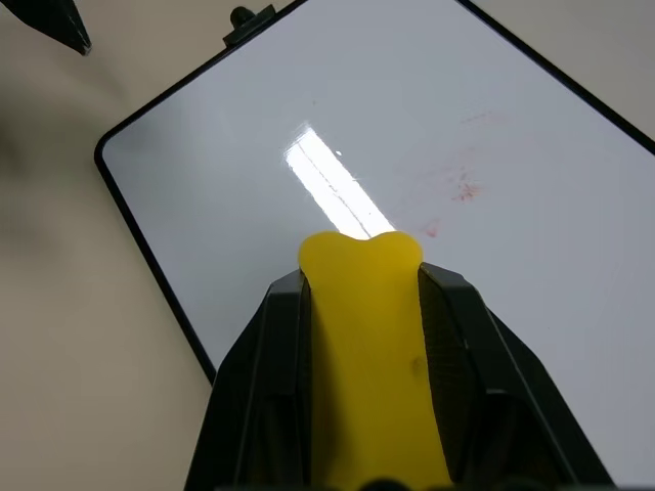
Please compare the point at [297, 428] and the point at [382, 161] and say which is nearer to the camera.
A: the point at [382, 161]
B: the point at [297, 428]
B
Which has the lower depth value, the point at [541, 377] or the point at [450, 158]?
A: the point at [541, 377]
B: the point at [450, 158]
A
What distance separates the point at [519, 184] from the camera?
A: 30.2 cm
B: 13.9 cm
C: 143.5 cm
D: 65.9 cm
B
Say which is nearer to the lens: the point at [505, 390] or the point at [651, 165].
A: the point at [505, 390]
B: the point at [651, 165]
A
